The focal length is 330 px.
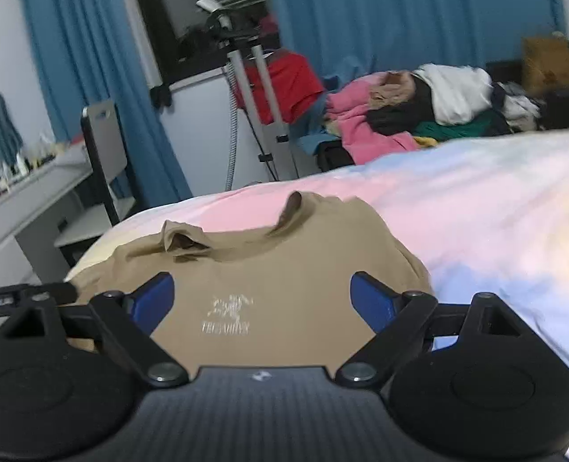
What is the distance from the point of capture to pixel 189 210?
2.034 feet

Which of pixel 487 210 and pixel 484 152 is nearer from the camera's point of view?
pixel 487 210

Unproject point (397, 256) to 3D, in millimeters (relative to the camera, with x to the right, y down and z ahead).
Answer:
(131, 31, 370)

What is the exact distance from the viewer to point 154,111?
162.4 centimetres

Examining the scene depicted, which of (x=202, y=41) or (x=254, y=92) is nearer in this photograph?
(x=254, y=92)

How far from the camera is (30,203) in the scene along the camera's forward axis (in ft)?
3.66

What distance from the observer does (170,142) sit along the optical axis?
1.79 metres

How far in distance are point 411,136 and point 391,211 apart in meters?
0.77

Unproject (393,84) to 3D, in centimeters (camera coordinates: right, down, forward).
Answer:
(44.1, -57.0, 116.6)

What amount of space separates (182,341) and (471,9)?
1.80 metres

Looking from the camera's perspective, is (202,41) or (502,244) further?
(202,41)

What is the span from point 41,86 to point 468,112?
230.4 cm

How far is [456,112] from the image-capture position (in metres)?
0.99

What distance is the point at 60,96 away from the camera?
1577 millimetres

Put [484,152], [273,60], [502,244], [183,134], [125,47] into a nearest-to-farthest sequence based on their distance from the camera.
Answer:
[502,244]
[484,152]
[273,60]
[125,47]
[183,134]

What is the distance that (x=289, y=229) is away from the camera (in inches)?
19.15

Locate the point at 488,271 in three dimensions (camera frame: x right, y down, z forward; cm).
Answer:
(24.3, 5.3, 33.9)

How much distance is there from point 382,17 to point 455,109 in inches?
26.64

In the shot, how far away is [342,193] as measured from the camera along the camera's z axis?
0.55 metres

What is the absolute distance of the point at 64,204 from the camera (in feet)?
5.64

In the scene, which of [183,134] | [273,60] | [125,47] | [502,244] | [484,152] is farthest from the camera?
[183,134]

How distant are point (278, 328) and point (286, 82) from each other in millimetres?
1110

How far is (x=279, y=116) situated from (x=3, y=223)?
1232mm
